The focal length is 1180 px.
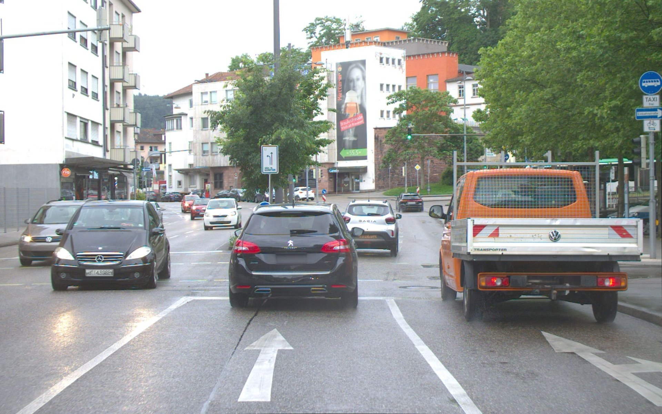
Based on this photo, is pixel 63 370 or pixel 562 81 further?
pixel 562 81

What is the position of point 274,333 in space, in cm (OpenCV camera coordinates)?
(-60, 143, 1308)

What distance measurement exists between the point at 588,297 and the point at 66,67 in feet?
182

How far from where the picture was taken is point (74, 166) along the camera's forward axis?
67.0 metres

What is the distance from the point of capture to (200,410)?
828cm

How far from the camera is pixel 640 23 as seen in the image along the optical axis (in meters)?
37.4

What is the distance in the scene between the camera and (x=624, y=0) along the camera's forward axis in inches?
1433

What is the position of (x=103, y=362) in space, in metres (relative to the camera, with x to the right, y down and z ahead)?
(-2.06, 1.45, 10.82)

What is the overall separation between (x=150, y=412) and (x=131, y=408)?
231 millimetres

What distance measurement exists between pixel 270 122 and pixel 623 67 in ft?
37.5

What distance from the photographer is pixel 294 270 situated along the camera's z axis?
15.1m

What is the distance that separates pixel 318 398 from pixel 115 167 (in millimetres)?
71803

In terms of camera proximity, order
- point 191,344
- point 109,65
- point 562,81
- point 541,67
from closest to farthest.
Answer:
1. point 191,344
2. point 562,81
3. point 541,67
4. point 109,65

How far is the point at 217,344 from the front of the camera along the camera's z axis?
1205 cm

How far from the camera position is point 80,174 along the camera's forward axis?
219 feet

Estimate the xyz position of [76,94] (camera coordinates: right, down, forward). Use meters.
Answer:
(-14.31, -6.07, 66.84)

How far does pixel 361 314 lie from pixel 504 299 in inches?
91.0

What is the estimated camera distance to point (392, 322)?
569 inches

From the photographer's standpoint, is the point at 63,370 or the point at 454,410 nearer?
the point at 454,410

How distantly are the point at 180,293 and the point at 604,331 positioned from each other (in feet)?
27.3

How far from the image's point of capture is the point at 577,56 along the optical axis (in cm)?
3803

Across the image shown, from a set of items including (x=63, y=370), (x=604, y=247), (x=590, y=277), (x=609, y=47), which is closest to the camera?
(x=63, y=370)

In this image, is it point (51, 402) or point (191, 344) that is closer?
point (51, 402)
